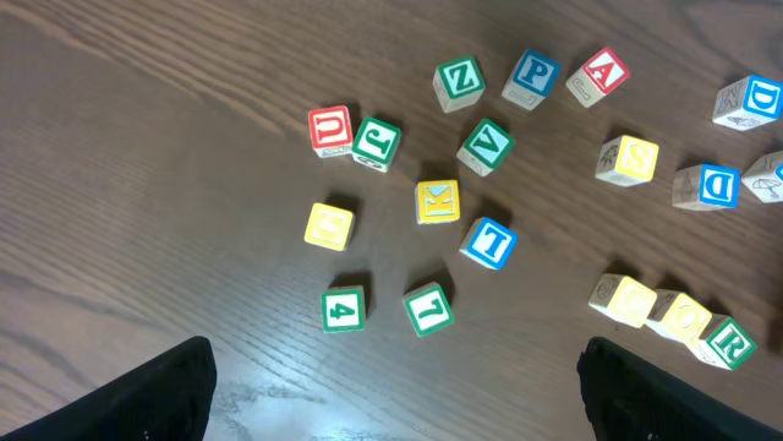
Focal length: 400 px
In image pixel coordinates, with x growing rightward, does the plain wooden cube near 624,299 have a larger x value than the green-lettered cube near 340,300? yes
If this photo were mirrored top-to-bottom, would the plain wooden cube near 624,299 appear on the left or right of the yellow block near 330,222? right
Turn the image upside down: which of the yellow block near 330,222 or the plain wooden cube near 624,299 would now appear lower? the yellow block
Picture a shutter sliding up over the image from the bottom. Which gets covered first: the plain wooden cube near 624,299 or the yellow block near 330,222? the plain wooden cube
